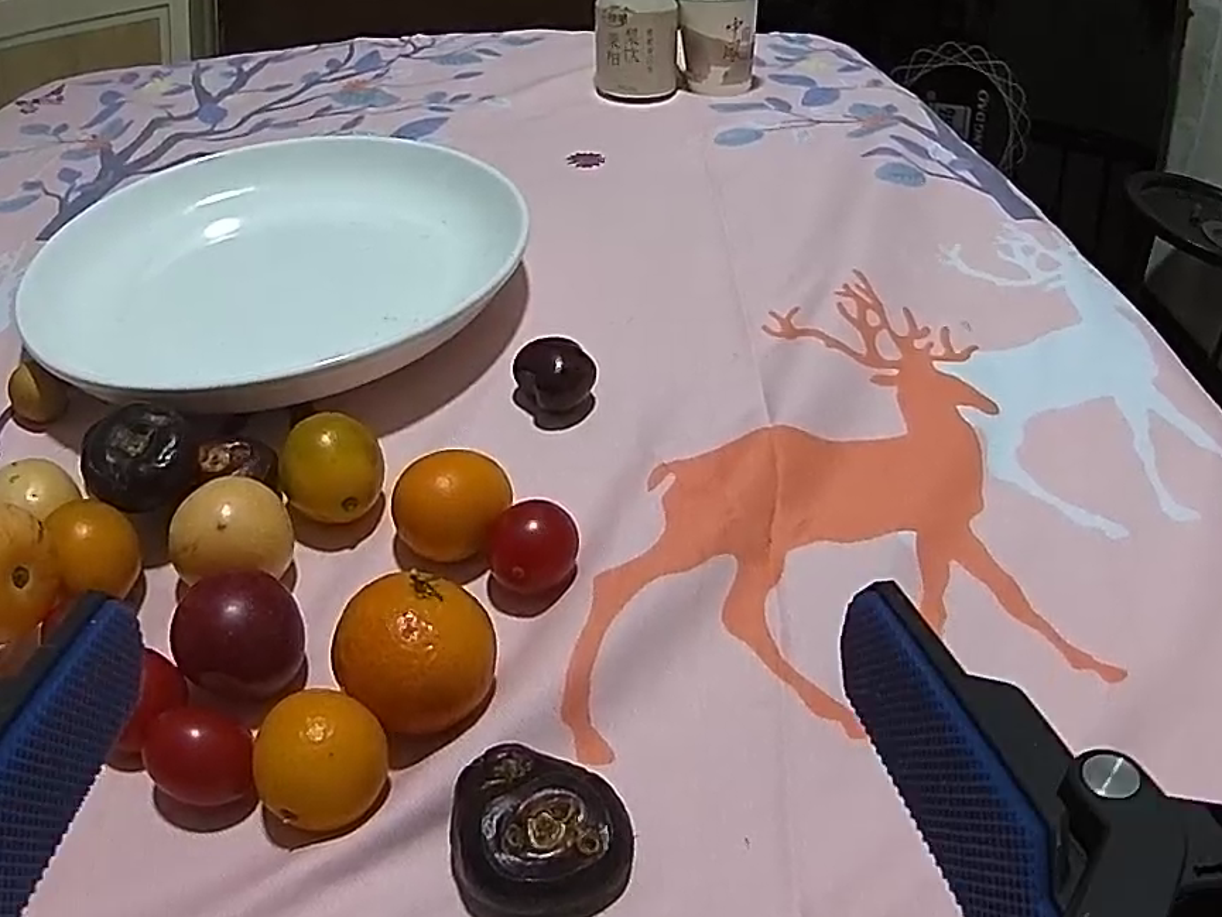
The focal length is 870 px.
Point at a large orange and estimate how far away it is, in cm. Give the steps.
Position in the image: (417, 653)
Edge pixels: (358, 592), (475, 709)
Size in the image = sqrt((475 - 358)^2 + (709 - 592)^2) = 165 px
True size: about 4.4 cm
Distance from the camera = focal length * true size / size in the image = 870 * 4.4 / 165 = 23.2 cm
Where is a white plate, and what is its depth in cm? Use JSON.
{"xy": [291, 270], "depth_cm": 44.0}
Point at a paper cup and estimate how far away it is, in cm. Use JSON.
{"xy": [715, 9], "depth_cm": 62.2}
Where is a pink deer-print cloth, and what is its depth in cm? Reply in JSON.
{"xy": [863, 372], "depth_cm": 35.0}
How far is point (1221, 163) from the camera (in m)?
1.24
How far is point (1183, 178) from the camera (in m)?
1.24
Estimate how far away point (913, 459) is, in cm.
30.7
